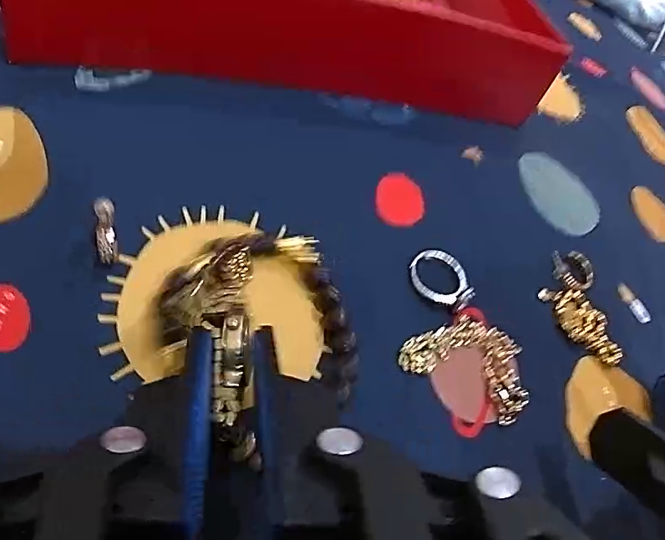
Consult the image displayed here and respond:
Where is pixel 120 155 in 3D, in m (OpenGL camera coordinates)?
(-0.071, 0.038, -0.160)

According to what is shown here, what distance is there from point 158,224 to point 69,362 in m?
0.052

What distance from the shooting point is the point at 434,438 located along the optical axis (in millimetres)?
147

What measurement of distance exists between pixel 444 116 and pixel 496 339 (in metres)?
0.105

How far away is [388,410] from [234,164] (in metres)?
0.097

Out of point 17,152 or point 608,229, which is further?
point 608,229

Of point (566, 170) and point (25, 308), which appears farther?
point (566, 170)

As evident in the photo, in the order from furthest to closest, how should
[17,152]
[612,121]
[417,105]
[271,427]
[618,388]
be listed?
[612,121], [417,105], [618,388], [17,152], [271,427]

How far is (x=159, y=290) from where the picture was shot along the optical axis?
0.468ft

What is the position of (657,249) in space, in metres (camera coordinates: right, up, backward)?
(0.175, 0.005, -0.235)

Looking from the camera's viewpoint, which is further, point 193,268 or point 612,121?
point 612,121

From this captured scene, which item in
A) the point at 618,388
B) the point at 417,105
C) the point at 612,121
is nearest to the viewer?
the point at 618,388

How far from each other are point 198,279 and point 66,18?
113 mm

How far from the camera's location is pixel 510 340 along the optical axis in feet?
0.573

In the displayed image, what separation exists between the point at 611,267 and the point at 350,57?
149 mm

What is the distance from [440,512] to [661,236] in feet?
0.788

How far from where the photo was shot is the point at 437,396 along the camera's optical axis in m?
0.155

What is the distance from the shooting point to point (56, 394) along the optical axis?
0.117m

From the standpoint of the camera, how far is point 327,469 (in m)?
0.078

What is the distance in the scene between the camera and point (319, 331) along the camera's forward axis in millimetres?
154

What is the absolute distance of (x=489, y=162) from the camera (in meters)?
0.216

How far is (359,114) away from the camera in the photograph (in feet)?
0.670

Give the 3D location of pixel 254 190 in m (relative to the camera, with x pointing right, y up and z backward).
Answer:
(-0.026, 0.027, -0.171)
